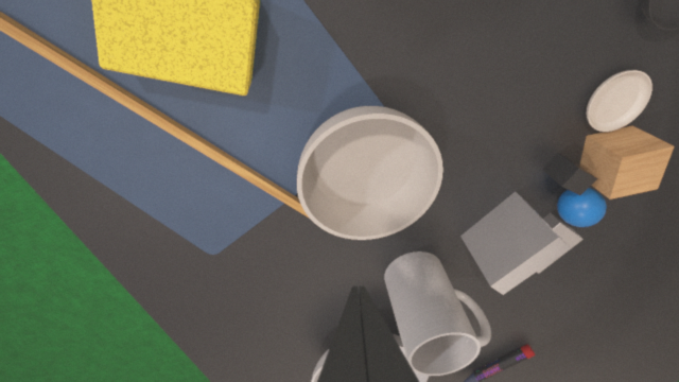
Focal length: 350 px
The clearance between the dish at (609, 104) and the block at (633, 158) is 0.6 centimeters.
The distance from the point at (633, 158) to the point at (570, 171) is 4.9 centimeters.
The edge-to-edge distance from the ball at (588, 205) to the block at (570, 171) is 0.8 centimeters.
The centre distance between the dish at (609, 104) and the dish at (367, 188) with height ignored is 24.1 centimeters.
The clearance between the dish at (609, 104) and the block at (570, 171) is 3.5 centimeters.
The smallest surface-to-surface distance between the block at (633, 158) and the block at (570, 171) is 0.6 centimeters.
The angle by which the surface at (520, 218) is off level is 90 deg.
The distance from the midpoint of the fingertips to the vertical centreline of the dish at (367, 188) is 4.6 centimeters.
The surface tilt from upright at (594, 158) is 0 deg.
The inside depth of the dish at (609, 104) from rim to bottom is 0.7 centimeters.
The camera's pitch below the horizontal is 56 deg.
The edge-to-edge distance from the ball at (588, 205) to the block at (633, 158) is 0.5 centimeters.
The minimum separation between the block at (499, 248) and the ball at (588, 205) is 2.6 centimeters.
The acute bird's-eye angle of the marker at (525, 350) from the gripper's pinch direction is 40 deg.
